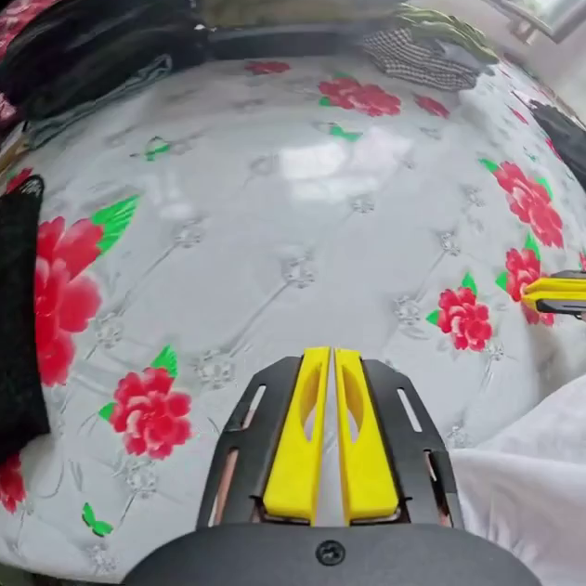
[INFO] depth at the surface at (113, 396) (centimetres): 20.7
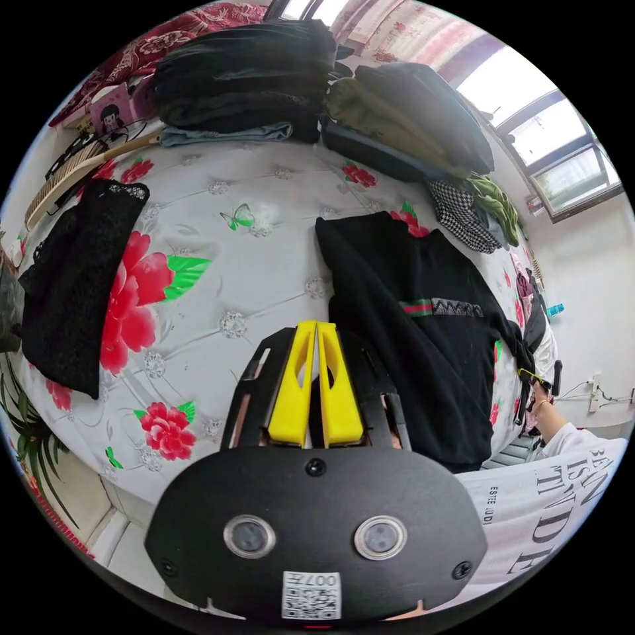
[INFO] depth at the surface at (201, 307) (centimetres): 21.4
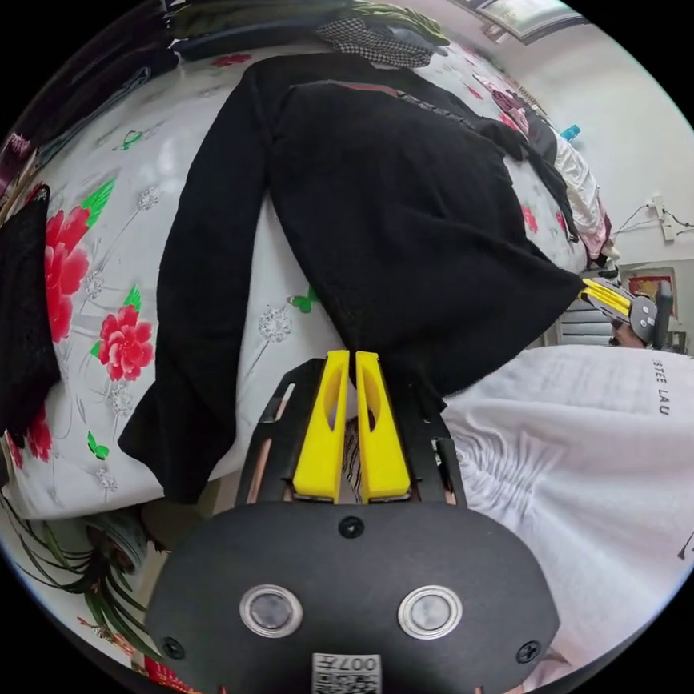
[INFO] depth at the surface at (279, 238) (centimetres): 23.4
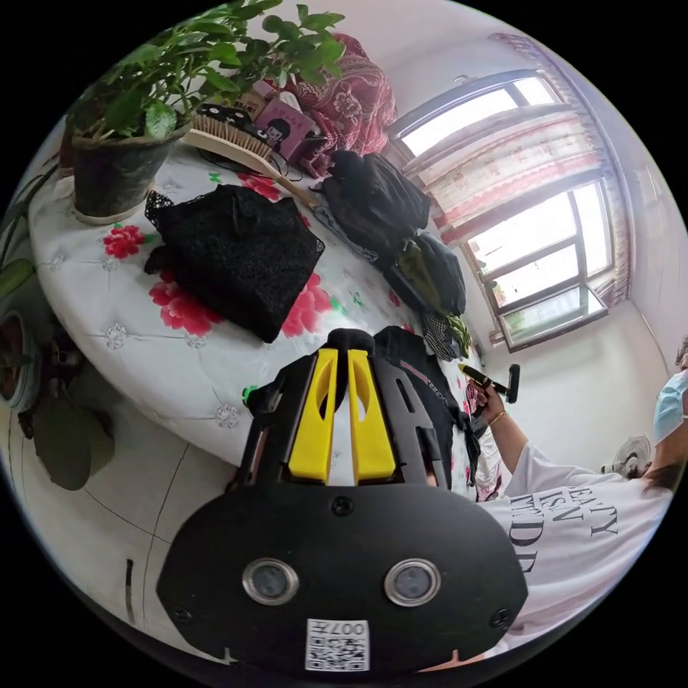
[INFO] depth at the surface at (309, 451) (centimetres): 6.6
